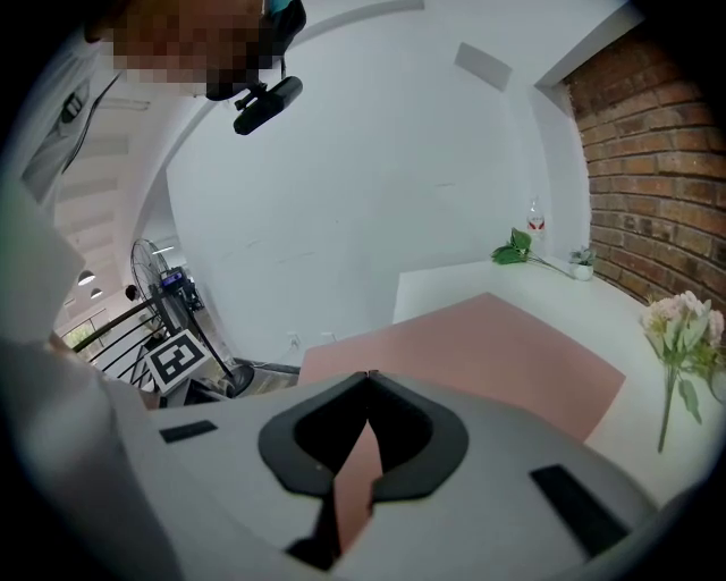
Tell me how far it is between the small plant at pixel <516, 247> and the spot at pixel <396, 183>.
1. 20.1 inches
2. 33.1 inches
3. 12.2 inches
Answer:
1
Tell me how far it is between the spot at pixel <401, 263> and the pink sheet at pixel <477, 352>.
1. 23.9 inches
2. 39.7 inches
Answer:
1
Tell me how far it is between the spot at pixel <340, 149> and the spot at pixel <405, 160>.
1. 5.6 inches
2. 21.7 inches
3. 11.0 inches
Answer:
3
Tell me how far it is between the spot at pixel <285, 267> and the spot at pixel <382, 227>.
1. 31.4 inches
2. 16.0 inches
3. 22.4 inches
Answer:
3
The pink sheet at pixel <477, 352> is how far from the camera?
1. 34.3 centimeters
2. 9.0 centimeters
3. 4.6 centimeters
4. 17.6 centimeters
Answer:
4
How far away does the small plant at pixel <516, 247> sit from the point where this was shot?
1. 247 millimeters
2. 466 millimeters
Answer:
2
